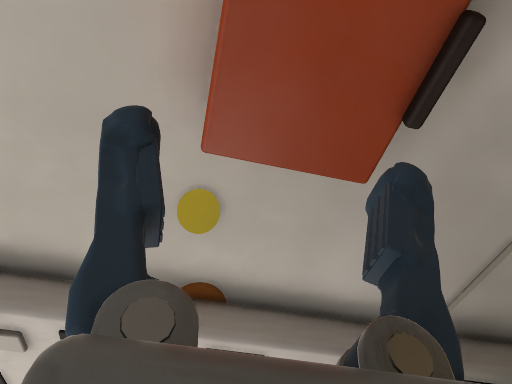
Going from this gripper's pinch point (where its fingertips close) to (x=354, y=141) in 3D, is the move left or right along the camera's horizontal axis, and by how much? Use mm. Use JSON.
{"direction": "right", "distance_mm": 53}

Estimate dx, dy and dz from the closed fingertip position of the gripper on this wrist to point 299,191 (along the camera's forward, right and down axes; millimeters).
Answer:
(196, 33, 10)

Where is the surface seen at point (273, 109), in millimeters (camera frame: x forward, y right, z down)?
(201, 10, -46)

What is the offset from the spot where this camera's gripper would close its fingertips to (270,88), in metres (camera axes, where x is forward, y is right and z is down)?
(0.070, 0.003, -0.045)

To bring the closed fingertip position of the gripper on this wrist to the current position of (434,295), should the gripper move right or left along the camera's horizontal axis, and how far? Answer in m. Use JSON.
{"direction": "right", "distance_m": 0.037}

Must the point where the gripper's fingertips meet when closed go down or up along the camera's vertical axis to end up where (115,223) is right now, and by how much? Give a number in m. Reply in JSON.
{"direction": "down", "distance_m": 0.018}

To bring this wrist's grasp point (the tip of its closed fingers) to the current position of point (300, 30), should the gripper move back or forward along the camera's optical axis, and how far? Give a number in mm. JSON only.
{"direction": "forward", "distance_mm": 50}

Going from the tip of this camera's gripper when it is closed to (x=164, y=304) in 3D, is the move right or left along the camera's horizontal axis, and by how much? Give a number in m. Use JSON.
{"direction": "left", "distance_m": 0.022}

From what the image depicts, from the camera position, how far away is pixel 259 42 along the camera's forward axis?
177 mm

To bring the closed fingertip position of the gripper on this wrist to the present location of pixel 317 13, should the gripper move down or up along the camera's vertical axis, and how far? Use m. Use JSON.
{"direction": "up", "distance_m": 0.072}

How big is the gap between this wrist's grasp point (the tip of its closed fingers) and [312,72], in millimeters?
85

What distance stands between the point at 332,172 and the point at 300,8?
0.100 m

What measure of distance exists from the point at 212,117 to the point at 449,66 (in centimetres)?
12.3

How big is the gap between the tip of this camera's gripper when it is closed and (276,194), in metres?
0.200

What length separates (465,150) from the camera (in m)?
0.286

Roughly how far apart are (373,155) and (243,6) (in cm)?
11.4

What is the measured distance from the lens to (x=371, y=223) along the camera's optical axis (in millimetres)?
116

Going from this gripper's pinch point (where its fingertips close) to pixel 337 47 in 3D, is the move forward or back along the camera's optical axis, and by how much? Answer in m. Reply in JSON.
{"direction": "forward", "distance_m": 0.055}

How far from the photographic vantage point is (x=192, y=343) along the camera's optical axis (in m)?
0.062

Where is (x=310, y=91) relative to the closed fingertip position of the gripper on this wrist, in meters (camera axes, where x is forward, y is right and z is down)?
(0.071, 0.024, -0.043)
